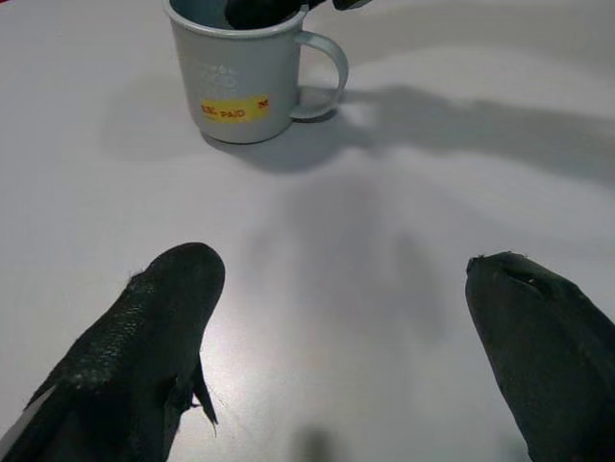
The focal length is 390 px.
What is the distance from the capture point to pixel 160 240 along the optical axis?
22.5 cm

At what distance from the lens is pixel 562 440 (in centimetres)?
6.6

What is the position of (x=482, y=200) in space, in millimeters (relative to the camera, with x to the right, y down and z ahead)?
(102, -18, 235)

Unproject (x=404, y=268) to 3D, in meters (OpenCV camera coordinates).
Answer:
(0.049, 0.020, 0.211)

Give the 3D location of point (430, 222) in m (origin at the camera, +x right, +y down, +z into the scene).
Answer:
(0.068, -0.005, 0.227)

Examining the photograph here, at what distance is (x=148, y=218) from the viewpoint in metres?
0.23

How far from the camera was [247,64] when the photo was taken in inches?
8.27

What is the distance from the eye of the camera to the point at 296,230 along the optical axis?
0.23 metres

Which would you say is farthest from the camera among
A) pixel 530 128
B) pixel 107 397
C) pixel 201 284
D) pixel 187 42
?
pixel 530 128

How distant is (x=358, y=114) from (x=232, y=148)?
9.4cm

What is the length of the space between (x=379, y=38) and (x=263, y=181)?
7.28 inches

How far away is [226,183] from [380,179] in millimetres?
97

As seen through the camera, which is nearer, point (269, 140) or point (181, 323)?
point (181, 323)

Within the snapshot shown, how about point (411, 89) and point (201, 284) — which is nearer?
point (201, 284)

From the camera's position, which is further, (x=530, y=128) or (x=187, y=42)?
(x=530, y=128)

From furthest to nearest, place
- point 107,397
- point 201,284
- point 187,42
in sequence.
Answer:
point 187,42
point 201,284
point 107,397

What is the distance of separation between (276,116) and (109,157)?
0.389 feet

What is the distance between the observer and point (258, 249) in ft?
0.72

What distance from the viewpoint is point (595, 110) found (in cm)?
27.7

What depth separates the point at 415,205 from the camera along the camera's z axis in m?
0.23

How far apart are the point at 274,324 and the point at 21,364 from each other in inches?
4.82

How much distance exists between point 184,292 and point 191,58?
0.579 ft

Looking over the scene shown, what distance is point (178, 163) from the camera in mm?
260
